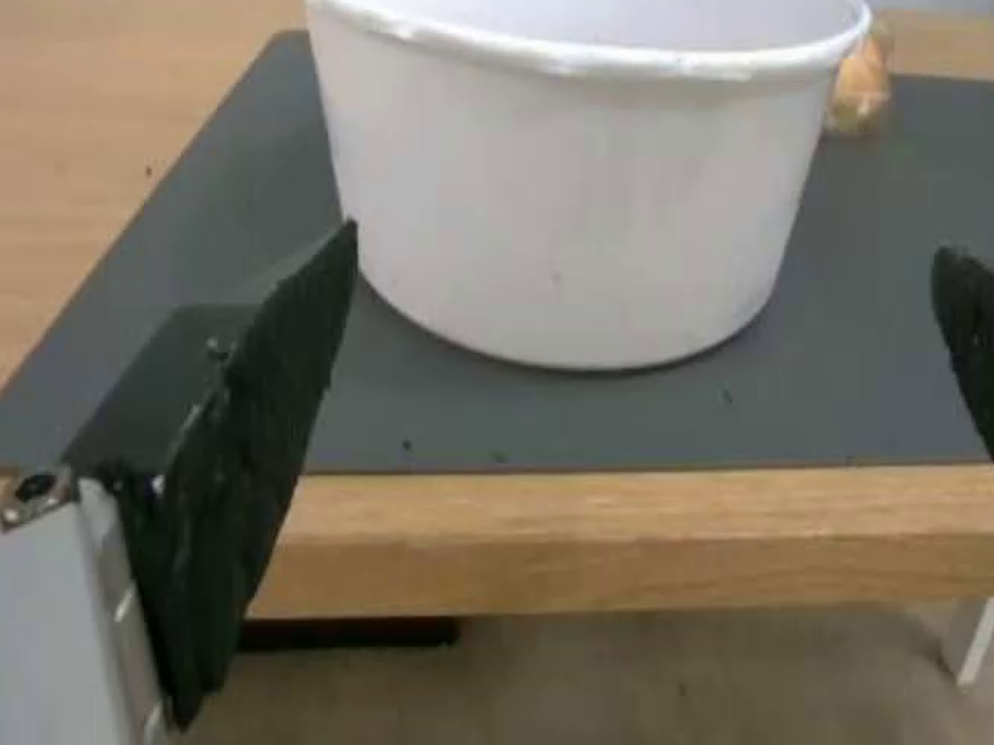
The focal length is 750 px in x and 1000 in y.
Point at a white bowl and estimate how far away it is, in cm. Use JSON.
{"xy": [568, 129], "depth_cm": 21.9}
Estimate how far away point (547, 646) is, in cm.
115.1
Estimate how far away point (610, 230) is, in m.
0.236
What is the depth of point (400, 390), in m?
0.255
